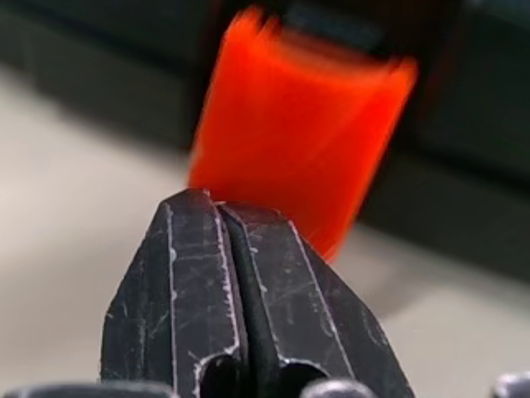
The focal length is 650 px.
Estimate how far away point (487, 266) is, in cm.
12.4
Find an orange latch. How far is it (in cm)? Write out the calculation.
Location: (301, 126)
Endpoints: (208, 89), (379, 164)
Apparent size = √((379 - 208)² + (164 - 89)²) = 187 px
True size ≈ 2.7 cm
Depth = focal length × true size / apparent size = 650 × 2.7 / 187 = 9.4 cm
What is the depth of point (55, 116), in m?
0.15
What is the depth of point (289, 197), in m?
0.09
